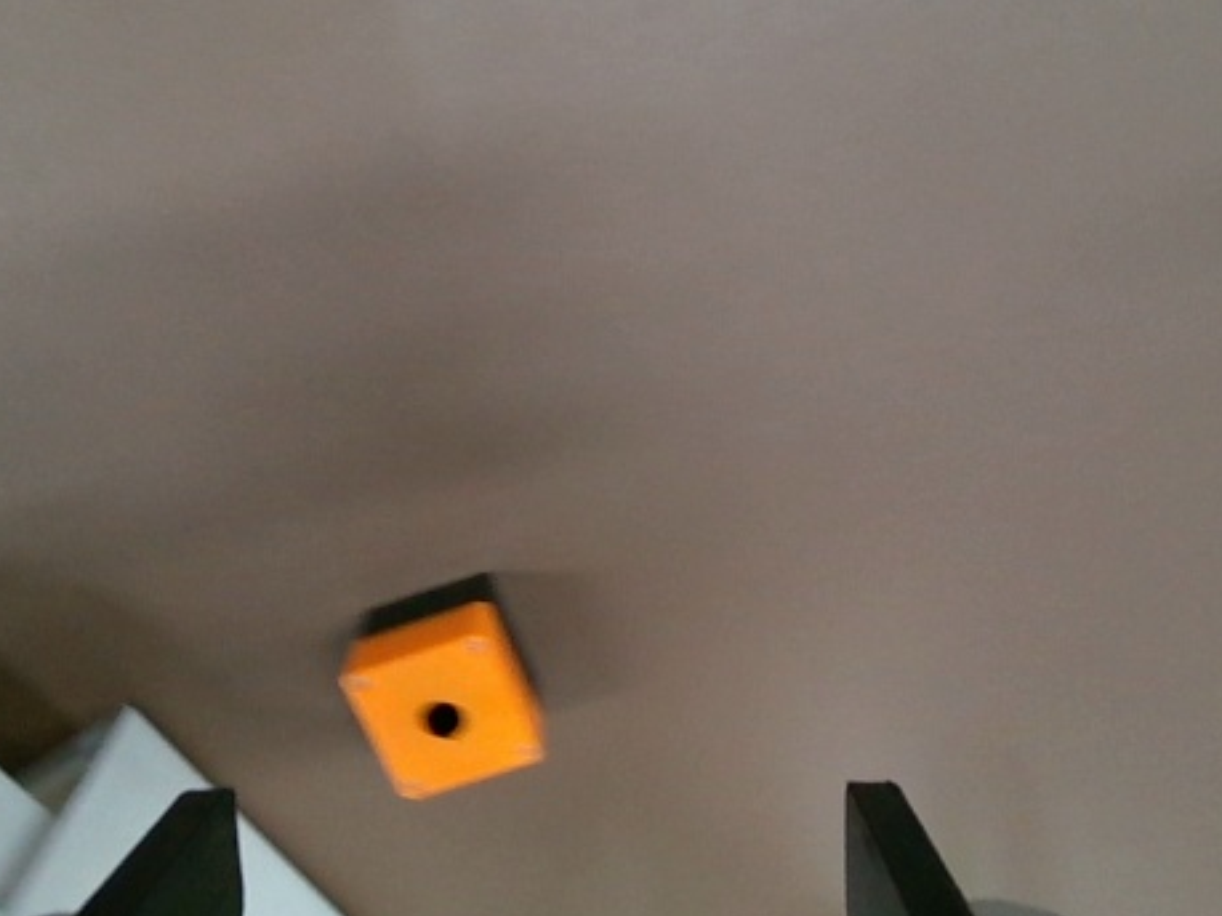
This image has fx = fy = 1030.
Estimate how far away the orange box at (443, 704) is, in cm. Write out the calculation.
Actual size ≈ 10.0 cm
Opposite edges: (403, 599), (473, 780)
Size in the image = √((473 − 403)² + (780 − 599)²) = 194 px
Distance = focal length × actual size / size in the image = 1030 × 10.0 / 194 = 53.1 cm
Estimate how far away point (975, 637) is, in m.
0.571
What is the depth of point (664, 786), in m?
0.598
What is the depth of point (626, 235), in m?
0.480
